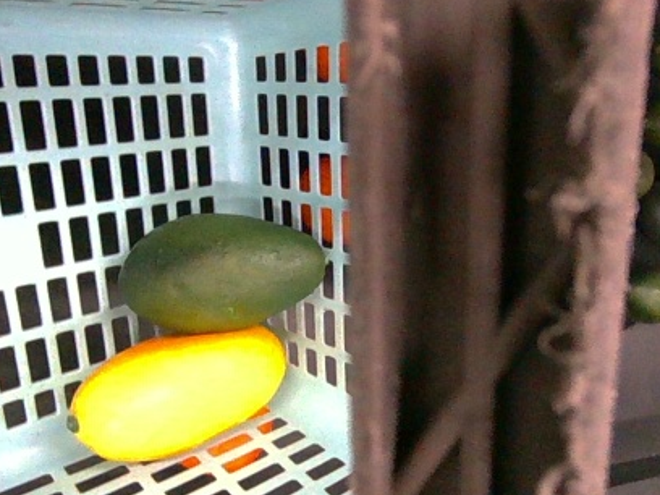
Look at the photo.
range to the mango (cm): 29
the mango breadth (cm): 5
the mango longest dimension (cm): 10
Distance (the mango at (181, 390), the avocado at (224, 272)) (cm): 6
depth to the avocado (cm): 28
